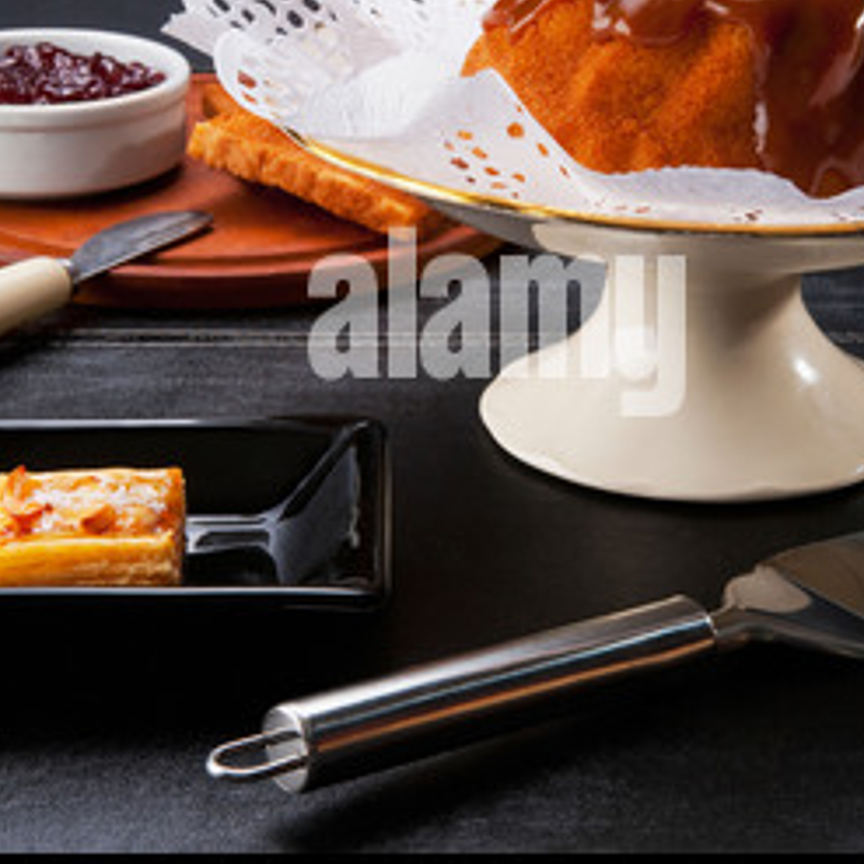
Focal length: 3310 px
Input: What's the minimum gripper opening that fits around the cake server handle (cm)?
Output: 2.1 cm
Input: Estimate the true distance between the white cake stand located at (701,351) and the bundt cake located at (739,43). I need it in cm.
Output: 10.7 cm
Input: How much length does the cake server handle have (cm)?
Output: 12.9 cm
